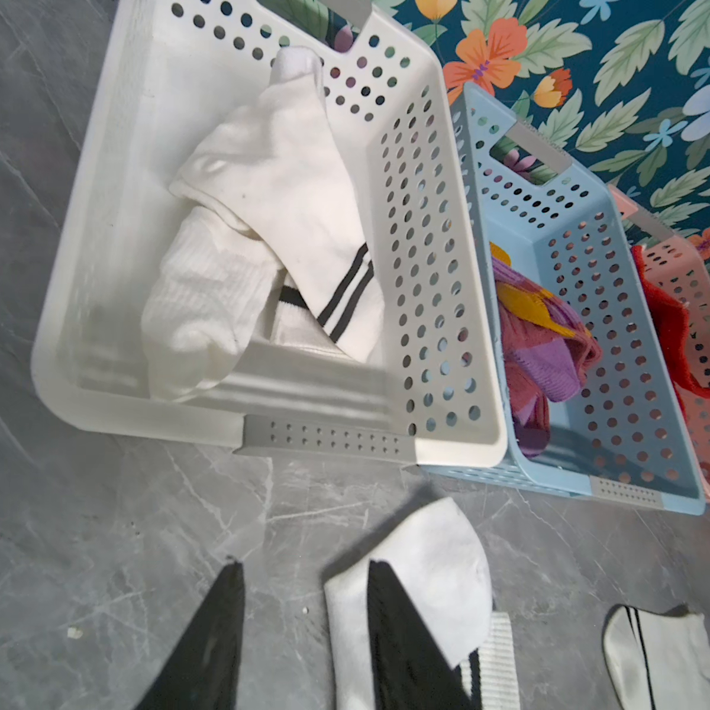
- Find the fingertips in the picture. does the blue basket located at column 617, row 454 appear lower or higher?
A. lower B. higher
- B. higher
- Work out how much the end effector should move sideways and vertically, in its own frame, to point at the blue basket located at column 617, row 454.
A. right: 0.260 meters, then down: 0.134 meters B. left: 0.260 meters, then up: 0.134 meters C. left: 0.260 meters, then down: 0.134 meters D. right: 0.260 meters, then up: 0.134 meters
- A. right: 0.260 meters, then down: 0.134 meters
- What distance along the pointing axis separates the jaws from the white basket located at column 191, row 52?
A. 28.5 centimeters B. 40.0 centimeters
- A. 28.5 centimeters
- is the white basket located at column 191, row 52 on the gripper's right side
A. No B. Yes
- A. No
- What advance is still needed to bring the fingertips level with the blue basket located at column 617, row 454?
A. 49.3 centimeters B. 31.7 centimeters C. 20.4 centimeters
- C. 20.4 centimeters
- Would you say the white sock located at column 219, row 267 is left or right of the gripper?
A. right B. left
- B. left
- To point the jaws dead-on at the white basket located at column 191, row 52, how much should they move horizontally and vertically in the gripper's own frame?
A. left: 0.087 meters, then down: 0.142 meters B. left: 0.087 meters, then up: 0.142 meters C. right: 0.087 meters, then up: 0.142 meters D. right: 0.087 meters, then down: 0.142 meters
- B. left: 0.087 meters, then up: 0.142 meters
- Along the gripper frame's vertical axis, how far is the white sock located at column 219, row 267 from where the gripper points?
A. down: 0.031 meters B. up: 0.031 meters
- B. up: 0.031 meters
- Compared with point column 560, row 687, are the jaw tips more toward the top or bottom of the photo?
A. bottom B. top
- B. top
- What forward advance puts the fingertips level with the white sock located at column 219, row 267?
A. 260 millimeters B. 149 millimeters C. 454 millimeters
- B. 149 millimeters
